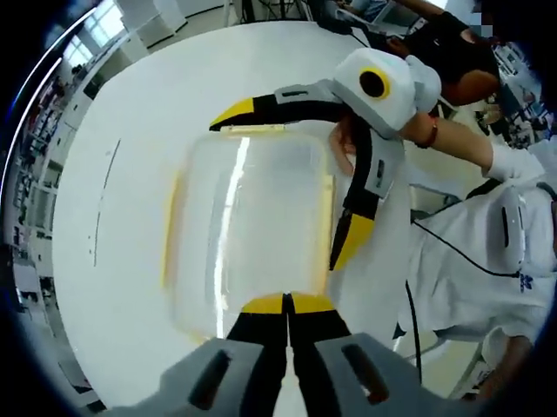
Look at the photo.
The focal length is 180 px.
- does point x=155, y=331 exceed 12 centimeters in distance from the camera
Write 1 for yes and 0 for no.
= 1
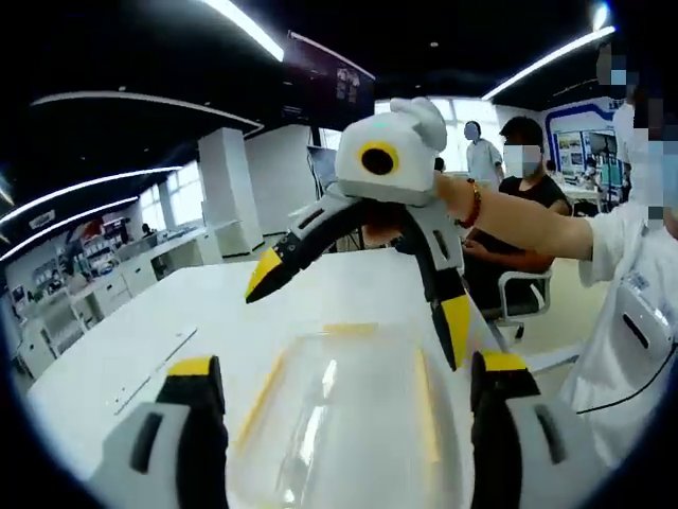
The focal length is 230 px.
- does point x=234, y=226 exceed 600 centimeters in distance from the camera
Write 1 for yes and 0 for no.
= 0
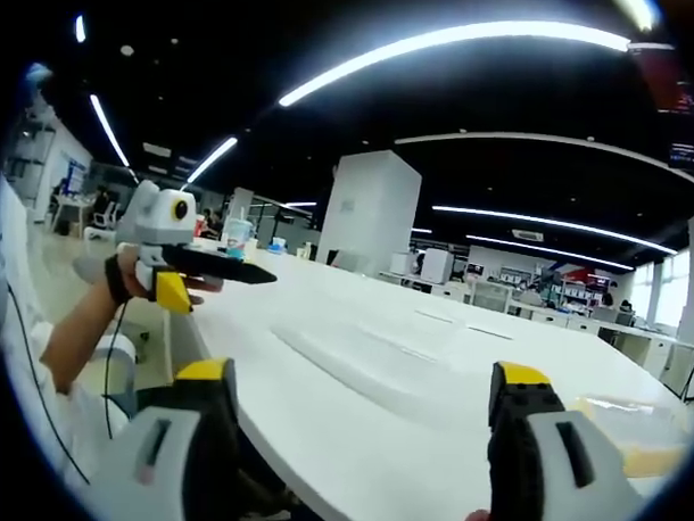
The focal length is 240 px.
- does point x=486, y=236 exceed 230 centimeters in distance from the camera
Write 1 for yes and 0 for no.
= 1
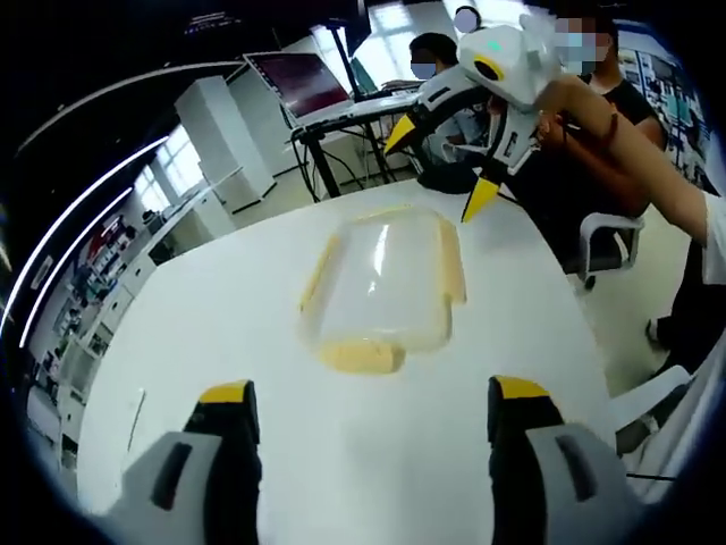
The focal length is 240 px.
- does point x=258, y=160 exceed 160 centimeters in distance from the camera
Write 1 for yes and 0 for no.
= 1
